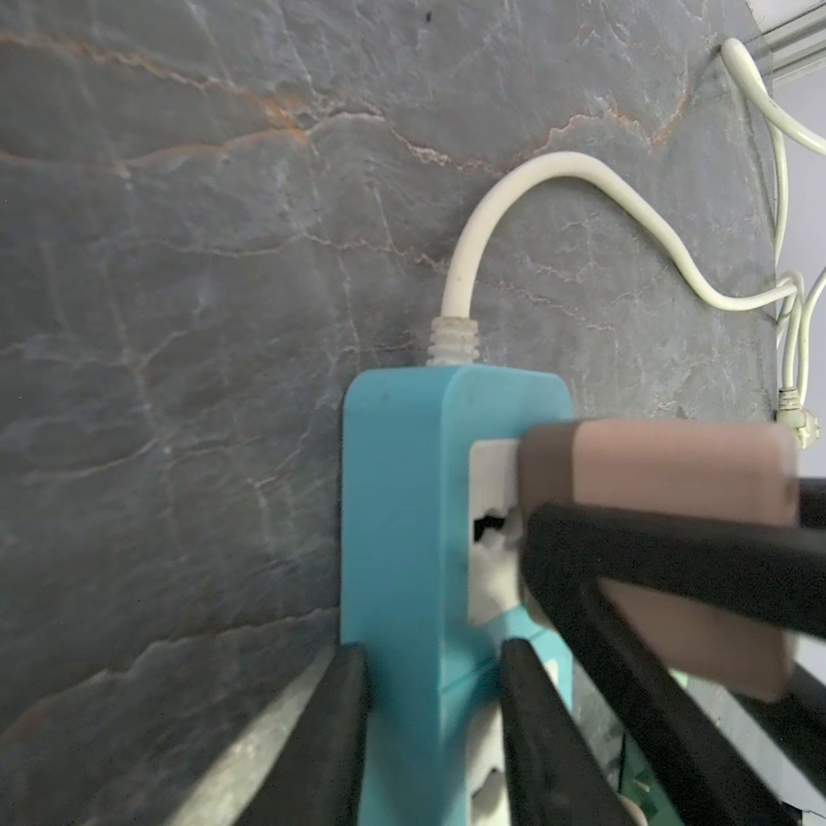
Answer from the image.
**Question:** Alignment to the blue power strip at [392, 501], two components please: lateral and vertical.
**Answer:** left 0.5 centimeters; up 3.2 centimeters

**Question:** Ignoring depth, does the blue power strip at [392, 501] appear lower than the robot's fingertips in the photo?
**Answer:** no

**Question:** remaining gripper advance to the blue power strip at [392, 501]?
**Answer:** 1.2 centimeters

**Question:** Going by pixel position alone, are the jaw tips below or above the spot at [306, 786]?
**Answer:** above

